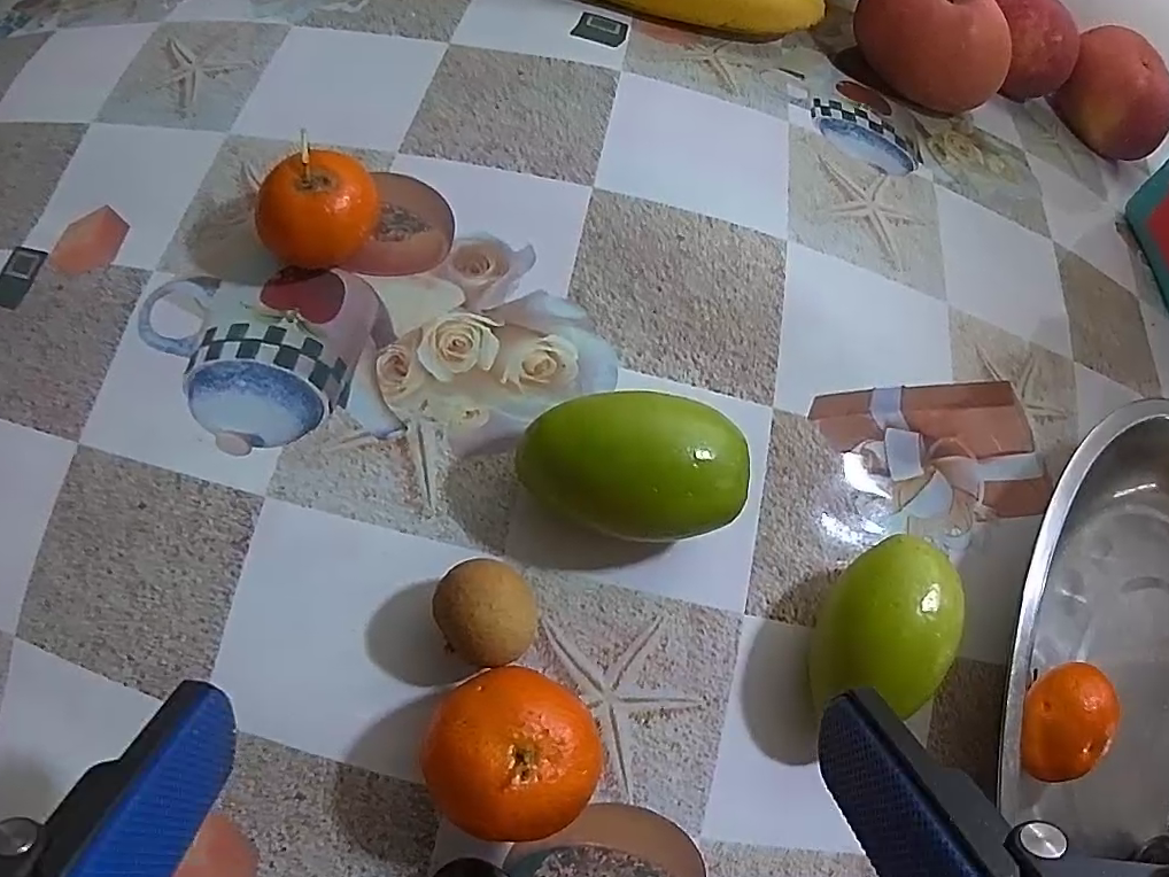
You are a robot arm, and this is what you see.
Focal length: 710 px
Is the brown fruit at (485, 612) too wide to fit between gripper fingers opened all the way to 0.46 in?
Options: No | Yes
Yes
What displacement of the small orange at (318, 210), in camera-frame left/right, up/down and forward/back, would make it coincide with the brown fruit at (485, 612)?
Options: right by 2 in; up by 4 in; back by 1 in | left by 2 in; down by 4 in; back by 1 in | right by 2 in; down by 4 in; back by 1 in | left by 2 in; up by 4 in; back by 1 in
right by 2 in; down by 4 in; back by 1 in
